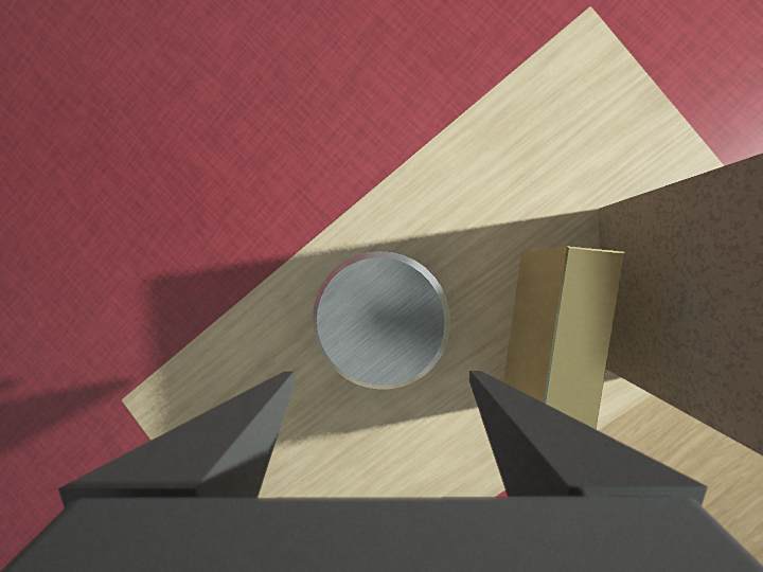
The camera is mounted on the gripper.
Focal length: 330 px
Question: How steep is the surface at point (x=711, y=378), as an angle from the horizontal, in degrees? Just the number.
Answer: 90

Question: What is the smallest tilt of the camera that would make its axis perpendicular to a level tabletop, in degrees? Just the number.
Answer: 8

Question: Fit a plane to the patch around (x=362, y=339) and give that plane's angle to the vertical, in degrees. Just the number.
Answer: 90

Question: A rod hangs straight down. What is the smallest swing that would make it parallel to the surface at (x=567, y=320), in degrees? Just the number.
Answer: 90

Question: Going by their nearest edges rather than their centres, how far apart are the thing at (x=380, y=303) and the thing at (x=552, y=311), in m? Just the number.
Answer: 0.042

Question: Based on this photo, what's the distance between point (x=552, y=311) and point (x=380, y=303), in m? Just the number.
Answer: 0.091

